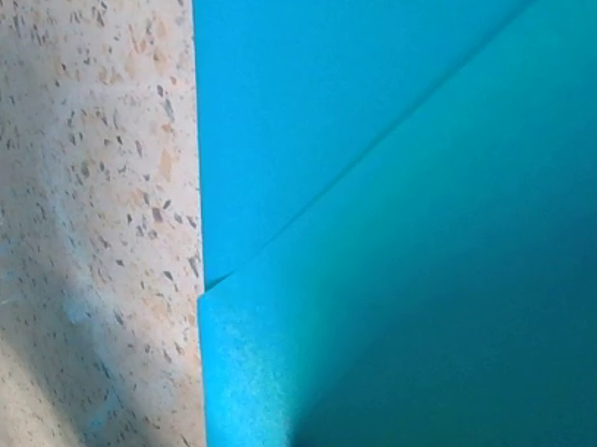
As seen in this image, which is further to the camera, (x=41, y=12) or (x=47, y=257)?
(x=47, y=257)

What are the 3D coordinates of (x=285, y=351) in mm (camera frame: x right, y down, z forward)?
(-2, 20, 87)

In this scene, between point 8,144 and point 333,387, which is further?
point 8,144

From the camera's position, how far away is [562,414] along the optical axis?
58 millimetres

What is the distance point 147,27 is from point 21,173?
0.09 m

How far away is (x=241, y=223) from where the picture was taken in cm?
8.6

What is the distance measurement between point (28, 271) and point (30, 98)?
0.217 feet

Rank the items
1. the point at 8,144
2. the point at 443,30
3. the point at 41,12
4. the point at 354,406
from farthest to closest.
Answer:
the point at 8,144, the point at 41,12, the point at 354,406, the point at 443,30

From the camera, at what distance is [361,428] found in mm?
79

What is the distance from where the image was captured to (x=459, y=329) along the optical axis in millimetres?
65

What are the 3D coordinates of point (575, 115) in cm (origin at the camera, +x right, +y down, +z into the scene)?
(2.4, -0.9, 5.0)

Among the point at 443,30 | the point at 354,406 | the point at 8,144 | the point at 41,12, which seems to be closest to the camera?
the point at 443,30

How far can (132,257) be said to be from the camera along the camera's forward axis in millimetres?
117

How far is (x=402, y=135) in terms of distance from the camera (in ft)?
0.21

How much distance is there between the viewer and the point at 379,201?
0.223 feet

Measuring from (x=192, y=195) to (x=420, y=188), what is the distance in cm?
4.2

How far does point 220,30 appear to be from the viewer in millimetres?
77

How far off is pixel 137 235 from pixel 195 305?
21mm

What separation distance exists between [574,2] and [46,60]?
0.11 metres

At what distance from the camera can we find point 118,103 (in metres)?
0.10

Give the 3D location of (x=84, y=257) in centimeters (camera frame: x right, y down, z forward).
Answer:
(-5.2, 0.8, 13.8)

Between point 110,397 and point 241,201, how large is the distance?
0.321 ft
